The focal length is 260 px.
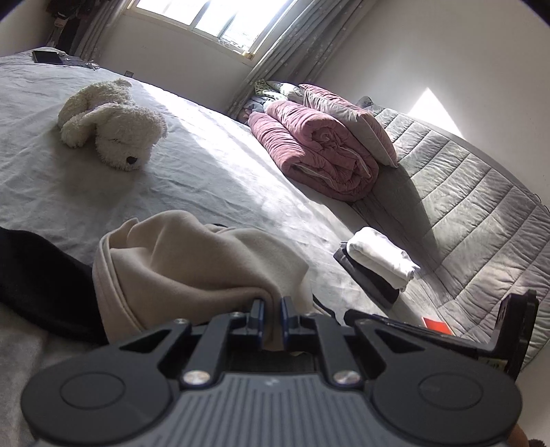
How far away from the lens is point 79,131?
0.335 m

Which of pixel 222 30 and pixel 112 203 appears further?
pixel 222 30

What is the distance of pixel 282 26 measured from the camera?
1822mm

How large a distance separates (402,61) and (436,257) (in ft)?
5.021

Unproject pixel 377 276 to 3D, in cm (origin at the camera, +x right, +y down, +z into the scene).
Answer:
(25.6, 8.3, 58.0)

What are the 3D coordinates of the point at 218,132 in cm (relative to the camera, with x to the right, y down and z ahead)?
(-21.5, -45.2, 97.5)

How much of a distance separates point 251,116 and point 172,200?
3.742ft

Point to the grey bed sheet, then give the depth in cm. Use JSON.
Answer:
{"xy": [213, 165], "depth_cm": 65.1}

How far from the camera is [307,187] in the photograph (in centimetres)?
105.7

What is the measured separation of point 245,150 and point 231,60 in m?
1.705

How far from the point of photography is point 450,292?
0.780m

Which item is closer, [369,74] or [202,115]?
[202,115]

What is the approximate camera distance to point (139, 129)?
37.4 centimetres

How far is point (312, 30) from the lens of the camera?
5.941 ft

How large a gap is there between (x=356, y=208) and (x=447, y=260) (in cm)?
51.6

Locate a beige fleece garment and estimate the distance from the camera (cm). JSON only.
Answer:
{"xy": [192, 254], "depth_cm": 15.5}

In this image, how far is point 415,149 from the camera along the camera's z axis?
113.2cm

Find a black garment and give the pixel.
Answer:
(37, 275)

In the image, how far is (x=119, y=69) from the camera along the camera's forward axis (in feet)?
5.428

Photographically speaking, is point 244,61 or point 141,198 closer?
point 141,198

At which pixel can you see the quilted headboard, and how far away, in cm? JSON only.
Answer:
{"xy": [464, 206], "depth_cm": 84.8}
